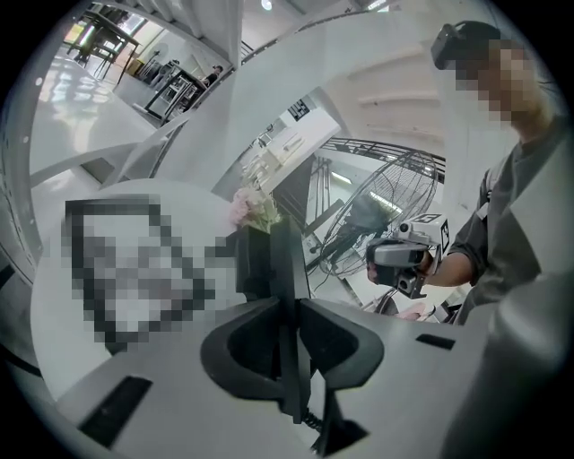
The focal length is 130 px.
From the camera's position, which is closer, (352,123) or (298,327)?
(298,327)

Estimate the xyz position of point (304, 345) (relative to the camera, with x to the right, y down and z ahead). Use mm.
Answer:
(15, 97, 93)

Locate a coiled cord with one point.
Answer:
[309, 419]

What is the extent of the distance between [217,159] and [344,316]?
526 mm

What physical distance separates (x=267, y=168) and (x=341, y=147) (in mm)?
3050

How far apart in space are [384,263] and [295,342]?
15.9 centimetres

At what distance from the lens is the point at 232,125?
357mm

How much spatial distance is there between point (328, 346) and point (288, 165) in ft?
8.630

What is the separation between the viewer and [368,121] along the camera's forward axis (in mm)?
3593

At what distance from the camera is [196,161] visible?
0.388 meters

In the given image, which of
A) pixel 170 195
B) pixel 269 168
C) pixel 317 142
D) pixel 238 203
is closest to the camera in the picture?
pixel 170 195

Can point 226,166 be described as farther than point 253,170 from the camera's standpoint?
No

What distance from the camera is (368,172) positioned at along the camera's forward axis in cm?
297.3

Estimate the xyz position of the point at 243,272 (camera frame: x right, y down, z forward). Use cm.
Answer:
(-3.8, 3.7, 11.5)

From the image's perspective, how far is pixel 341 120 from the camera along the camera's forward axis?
3926 millimetres

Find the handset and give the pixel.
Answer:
(288,255)

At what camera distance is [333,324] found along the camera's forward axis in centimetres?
6.9

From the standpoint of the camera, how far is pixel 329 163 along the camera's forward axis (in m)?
3.953

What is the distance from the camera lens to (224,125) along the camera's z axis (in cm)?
34.9
